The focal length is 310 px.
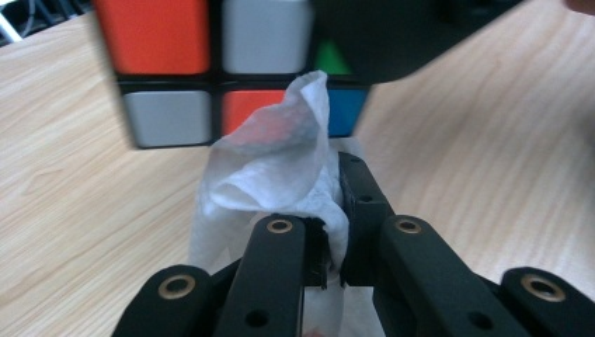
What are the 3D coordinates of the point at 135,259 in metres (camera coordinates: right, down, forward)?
(-0.076, 0.042, 0.142)

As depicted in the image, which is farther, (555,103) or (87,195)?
(555,103)

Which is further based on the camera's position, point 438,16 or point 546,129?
point 546,129

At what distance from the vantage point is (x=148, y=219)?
0.155m

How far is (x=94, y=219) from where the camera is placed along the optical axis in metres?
0.157

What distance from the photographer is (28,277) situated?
0.140 metres

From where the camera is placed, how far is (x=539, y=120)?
0.181 m

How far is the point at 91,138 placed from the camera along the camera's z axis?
0.194 metres

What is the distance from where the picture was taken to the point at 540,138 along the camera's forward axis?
0.172 m

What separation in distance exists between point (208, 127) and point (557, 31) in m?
0.295

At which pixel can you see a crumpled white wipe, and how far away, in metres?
(274, 162), 0.085 metres

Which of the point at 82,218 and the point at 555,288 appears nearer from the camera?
the point at 555,288

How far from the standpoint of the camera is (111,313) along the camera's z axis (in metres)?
0.128

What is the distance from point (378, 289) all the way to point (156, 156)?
15.1 cm

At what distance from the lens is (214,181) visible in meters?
0.091

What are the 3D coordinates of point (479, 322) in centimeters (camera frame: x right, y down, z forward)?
(2.8, 2.4, 4.7)

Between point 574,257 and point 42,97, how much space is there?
33.5 cm

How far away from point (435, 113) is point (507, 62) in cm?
8.1
